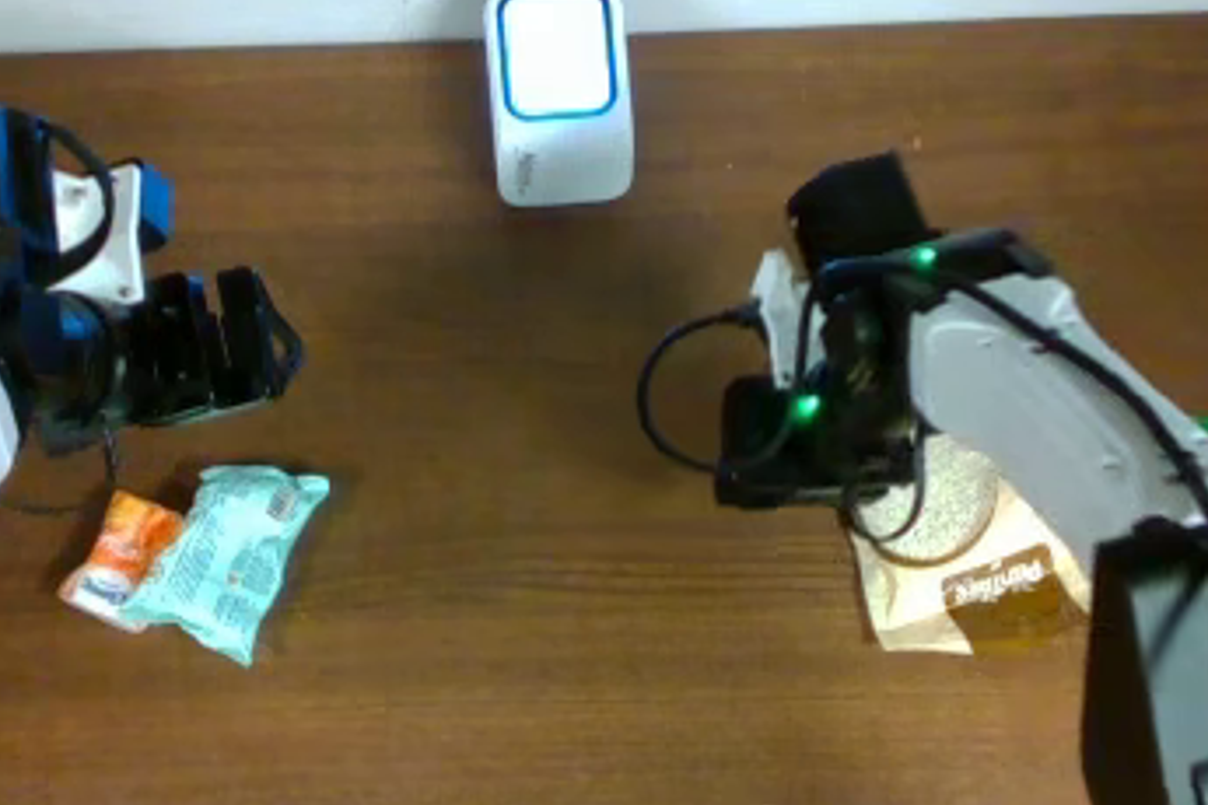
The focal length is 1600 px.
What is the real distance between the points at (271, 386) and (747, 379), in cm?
25.5
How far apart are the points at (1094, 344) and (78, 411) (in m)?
0.438
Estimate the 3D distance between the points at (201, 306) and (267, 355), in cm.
3.8
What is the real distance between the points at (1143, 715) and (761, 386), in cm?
37.3
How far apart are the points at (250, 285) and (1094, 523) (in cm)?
41.4
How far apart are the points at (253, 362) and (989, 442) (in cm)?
34.5
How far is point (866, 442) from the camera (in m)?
0.804
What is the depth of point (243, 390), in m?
0.769
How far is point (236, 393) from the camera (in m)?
0.771
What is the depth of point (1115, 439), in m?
0.566
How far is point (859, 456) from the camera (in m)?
0.819
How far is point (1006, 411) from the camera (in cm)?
62.0
